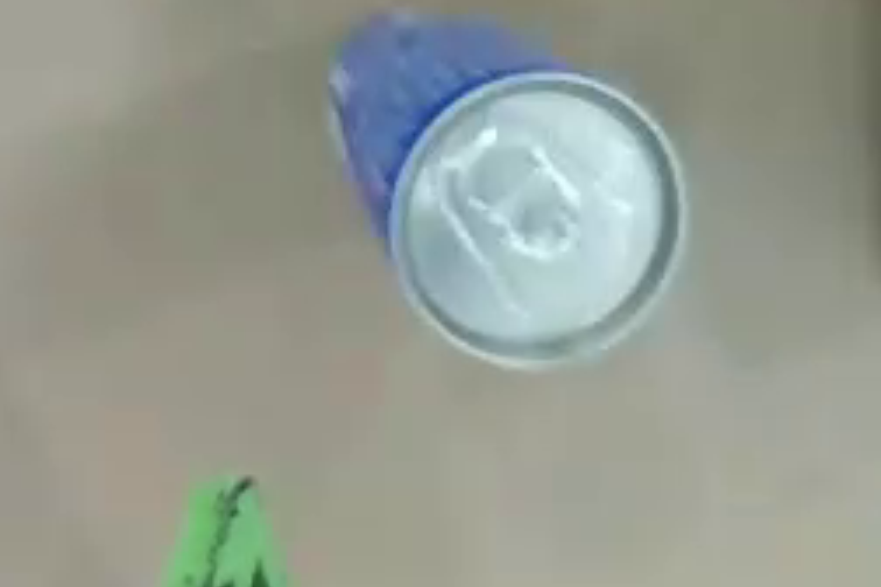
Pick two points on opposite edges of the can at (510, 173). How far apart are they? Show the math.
True span ≈ 5.2 cm
Endpoints: (380, 232), (648, 112)
Span in pixels = √((648 - 380)² + (232 - 112)²) = 294 px
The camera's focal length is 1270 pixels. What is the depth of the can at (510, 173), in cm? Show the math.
Distance = focal length · true span / span in pixels = 1270 · 5.2 / 294 = 22.5 cm
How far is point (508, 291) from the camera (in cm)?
22.4
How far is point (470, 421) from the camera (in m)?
0.368
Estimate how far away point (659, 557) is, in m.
0.393
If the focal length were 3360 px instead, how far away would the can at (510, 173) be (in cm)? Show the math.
Distance = focal length · true span / span in pixels = 3360 · 5.2 / 294 = 59.4 cm
